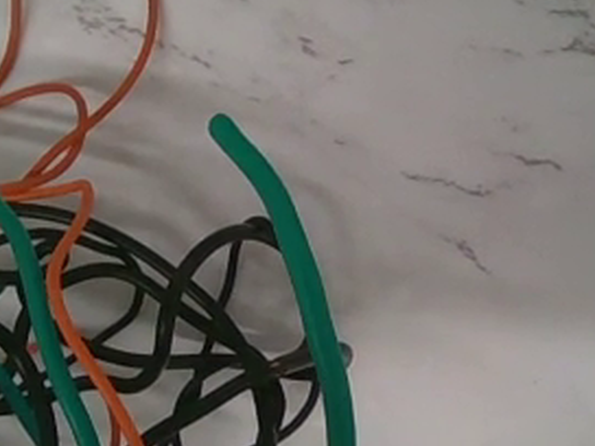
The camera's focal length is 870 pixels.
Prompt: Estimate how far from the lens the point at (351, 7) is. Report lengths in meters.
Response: around 0.165 m

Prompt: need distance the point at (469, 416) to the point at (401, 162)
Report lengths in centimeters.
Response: around 5.0 cm

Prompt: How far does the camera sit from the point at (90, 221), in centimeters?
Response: around 17.1 cm

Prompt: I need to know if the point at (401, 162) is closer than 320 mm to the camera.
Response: yes

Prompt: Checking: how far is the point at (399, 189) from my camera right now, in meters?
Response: around 0.164 m

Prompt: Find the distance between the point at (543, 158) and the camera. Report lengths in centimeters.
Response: around 15.9 cm

